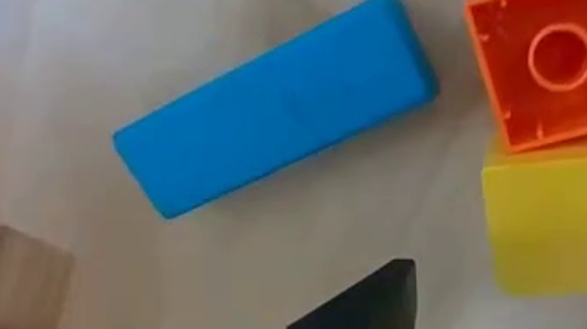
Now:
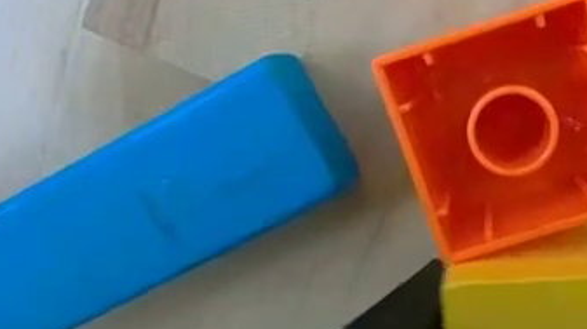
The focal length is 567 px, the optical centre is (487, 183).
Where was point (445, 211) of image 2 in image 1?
[508, 116]
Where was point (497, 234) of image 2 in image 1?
[546, 133]
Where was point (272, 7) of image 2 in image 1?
out of view
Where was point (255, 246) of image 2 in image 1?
[357, 141]
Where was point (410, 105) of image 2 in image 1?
[488, 36]
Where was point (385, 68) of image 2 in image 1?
[472, 8]
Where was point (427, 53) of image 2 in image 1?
out of view
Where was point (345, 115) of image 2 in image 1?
[432, 42]
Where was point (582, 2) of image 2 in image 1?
out of view
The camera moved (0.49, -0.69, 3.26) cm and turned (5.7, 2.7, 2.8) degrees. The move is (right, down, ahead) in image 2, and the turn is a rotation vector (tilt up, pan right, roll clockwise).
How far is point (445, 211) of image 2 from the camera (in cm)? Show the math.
Match in image 1: (508, 116)
Lens distortion: small
With the camera's turn undone = (508, 116) rotated by (-5.7, -2.7, -2.8) degrees = (479, 172)
Parallax in y = 172 - 211 = -39 px
Pixels from centre = 172 - 183 = -11 px
Depth = (focal length * move down - pixels from centre * move ahead) / parallax = (567 * (-0.69) - (-11) * 3.26) / (-39) = (-391.23 - (-35.86)) / (-39) = -355.37 / (-39) = 9.1 cm
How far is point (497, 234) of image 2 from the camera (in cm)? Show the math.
Match in image 1: (546, 133)
Lens distortion: small
With the camera's turn undone = (546, 133) rotated by (-5.7, -2.7, -2.8) degrees = (518, 187)
Parallax in y = 187 - 234 = -47 px
Pixels from centre = 187 - 183 = 4 px
Depth = (focal length * move down - pixels from centre * move ahead) / parallax = (567 * (-0.69) - 4 * 3.26) / (-47) = (-391.23 - 13.04) / (-47) = -404.27 / (-47) = 8.6 cm
